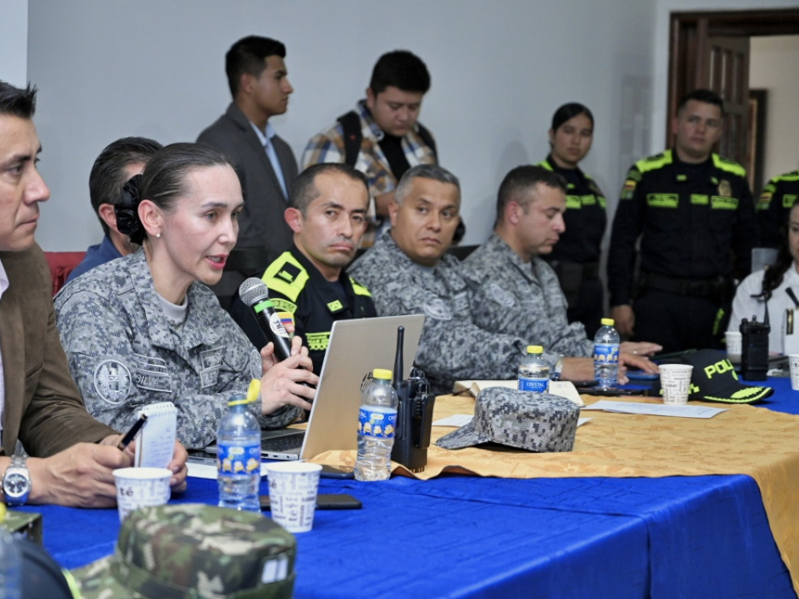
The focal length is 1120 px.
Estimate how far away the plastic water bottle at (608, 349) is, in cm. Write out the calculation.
Opposite edges: (607, 318), (605, 390)
Physical size: about 21.2 cm
Size in the image = sqrt((607 - 605)^2 + (390 - 318)^2) = 72 px
Distance = focal length * physical size / size in the image = 1120 * 21.2 / 72 = 329.8 cm
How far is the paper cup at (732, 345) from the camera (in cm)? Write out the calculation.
Opposite edges: (733, 331), (734, 363)
Physical size: about 11.3 cm
Size in the image = sqrt((734 - 733)^2 + (363 - 331)^2) = 32 px
Distance = focal length * physical size / size in the image = 1120 * 11.3 / 32 = 395.5 cm
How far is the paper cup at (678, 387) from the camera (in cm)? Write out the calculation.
Opposite edges: (675, 364), (675, 404)
Physical size: about 10.8 cm
Size in the image = 404 - 364 = 40 px
Distance = focal length * physical size / size in the image = 1120 * 10.8 / 40 = 302.4 cm
